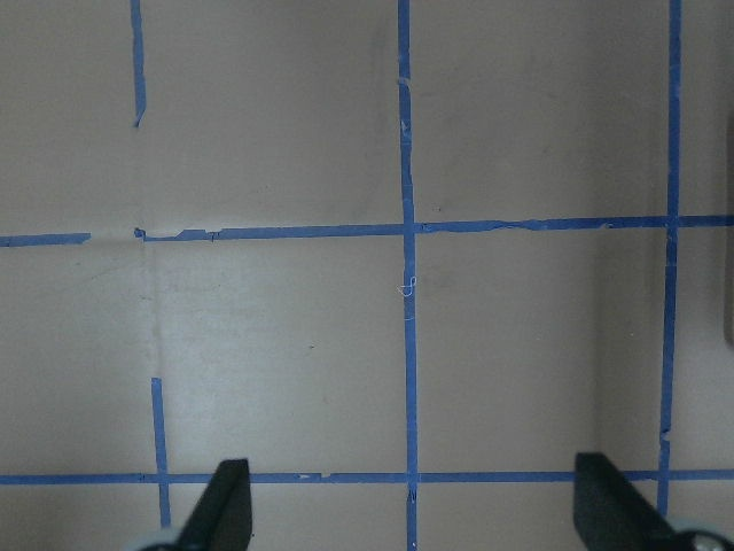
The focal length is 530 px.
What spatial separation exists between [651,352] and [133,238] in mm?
498

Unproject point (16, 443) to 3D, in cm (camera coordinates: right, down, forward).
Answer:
(-35.3, 16.8, 53.1)

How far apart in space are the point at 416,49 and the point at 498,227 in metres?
0.18

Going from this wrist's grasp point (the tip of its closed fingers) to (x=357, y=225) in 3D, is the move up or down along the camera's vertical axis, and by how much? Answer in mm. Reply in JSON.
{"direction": "up", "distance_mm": 104}

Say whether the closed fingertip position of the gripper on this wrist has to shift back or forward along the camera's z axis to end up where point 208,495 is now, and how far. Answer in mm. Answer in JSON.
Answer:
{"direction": "back", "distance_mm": 36}

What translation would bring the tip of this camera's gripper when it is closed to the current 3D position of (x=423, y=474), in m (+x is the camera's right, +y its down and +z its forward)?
(0.041, 0.135, 0.357)

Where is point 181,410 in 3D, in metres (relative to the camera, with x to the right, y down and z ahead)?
(-0.183, 0.131, 0.520)

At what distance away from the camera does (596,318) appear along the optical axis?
1.624 ft

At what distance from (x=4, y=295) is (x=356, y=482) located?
15.27 inches

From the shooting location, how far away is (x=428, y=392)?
0.51 m

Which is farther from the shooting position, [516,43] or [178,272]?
[178,272]

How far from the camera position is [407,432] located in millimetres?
513

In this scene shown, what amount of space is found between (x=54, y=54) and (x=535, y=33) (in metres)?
0.44

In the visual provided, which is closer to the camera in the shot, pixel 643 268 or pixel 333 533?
pixel 643 268

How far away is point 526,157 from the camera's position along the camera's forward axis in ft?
1.58

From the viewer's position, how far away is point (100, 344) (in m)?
0.52

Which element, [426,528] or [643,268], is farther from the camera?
[426,528]

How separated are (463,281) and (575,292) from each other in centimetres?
10.3

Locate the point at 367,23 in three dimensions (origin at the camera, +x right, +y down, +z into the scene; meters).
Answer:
(-0.002, -0.225, 0.476)

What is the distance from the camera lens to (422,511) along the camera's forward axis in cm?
52.1

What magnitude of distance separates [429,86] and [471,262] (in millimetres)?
163

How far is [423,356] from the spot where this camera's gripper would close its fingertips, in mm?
348

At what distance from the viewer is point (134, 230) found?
50.4 centimetres

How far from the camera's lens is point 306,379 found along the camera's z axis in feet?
1.68

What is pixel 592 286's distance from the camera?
49.2 centimetres
